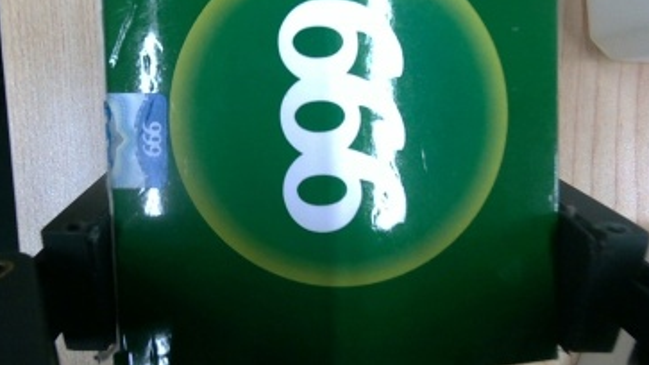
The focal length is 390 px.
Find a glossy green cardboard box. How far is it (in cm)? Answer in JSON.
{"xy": [329, 67], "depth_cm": 5.6}
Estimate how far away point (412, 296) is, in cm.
5.9
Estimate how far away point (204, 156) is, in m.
0.057
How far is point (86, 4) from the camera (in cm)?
13.1
